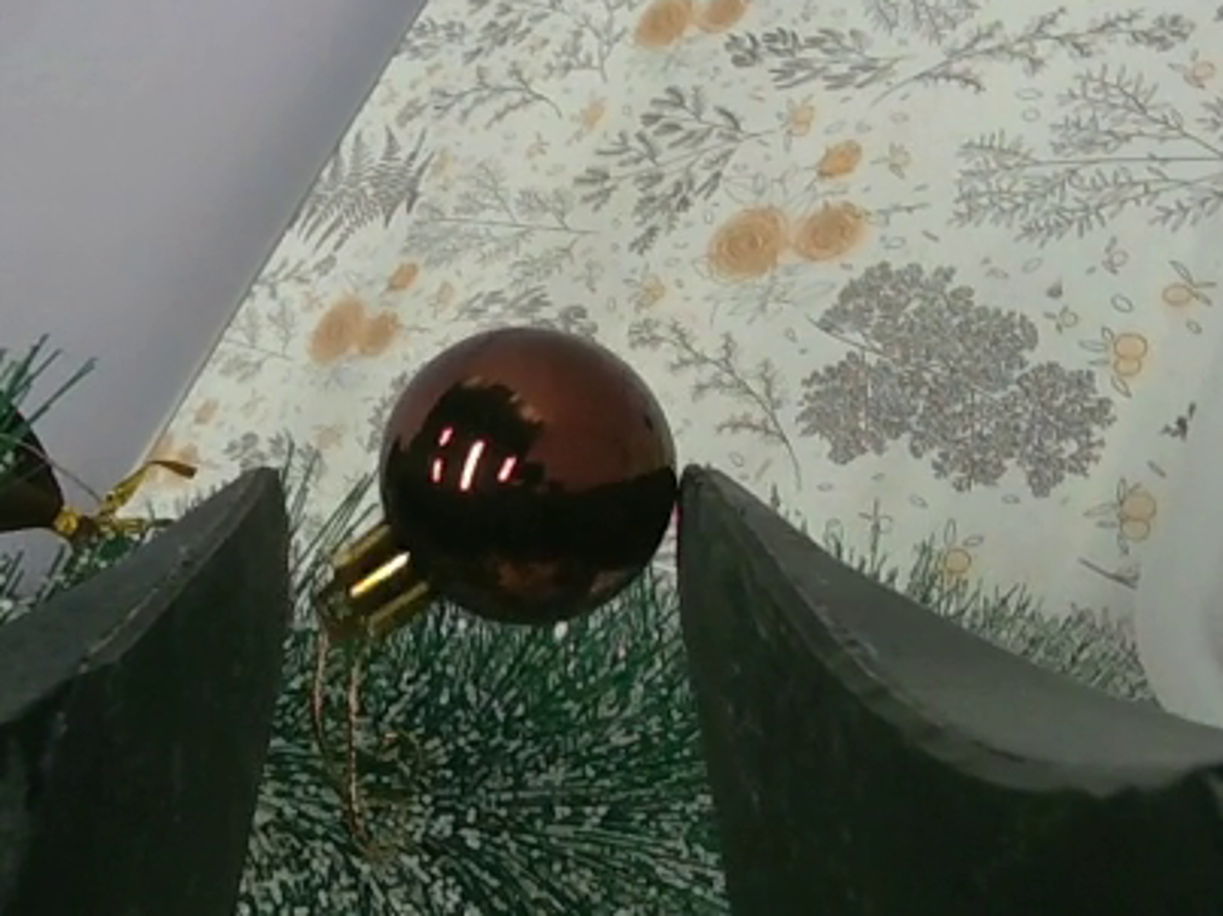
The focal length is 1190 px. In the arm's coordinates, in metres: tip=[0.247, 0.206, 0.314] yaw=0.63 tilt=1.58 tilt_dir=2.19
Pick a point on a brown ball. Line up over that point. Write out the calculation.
Brown ball: pixel (526, 450)
Spot straight below the gripper: (476, 505)
Error right in the picture ≈ 0.007 m
Error up in the picture ≈ 0.006 m
Picture right, in the arm's axes = (cos(yaw), sin(yaw)) = (cos(0.63), sin(0.63)) = (0.808, 0.589)
Picture up, in the arm's axes = (-sin(yaw), cos(yaw)) = (-0.589, 0.808)
Move = error right × picture right + error up × picture up = 0.007 × (0.808, 0.589) + 0.006 × (-0.589, 0.808) = (0.002, 0.009) m
Target = tip + move = (0.247, 0.206) + (0.002, 0.009) = (0.249, 0.215) m
Length of the move = √(0.002² + 0.009²) = 0.009 m
Lined up to begin with (within 0.02 m)? 0.009 < 0.02, so yes
